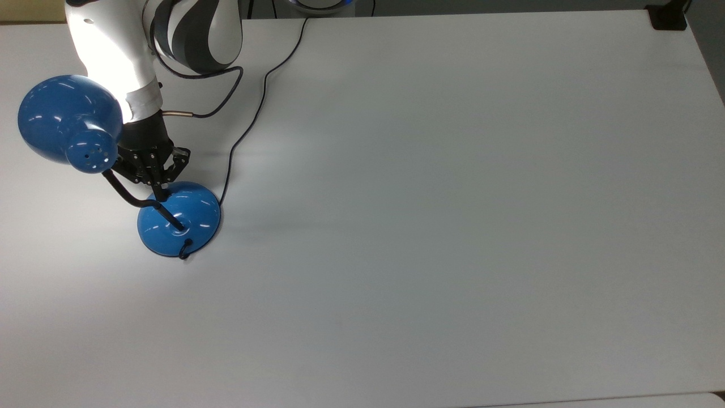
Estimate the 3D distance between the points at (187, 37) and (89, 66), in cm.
13.1
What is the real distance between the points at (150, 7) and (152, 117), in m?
0.153
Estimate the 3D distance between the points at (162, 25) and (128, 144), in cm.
18.5
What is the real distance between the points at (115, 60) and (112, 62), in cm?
0.5
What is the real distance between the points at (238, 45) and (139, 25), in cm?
12.6
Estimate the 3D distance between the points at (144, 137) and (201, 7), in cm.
21.3
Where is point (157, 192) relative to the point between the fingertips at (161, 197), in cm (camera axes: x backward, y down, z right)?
2.2, -0.7, 0.1
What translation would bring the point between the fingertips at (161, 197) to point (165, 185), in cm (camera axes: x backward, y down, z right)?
2.4, -2.0, 1.5
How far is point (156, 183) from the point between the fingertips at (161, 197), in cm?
3.5
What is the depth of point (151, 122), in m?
0.733
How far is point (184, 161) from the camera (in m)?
0.801
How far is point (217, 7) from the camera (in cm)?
65.1
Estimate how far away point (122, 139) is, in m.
0.735
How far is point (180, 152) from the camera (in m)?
0.803
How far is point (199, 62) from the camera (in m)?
0.670
